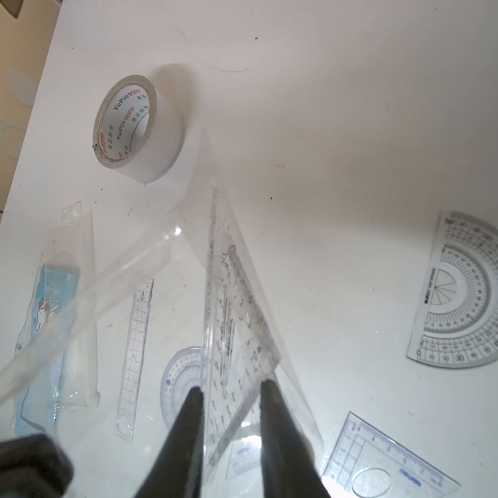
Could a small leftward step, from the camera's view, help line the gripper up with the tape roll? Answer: yes
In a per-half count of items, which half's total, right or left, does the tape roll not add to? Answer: right
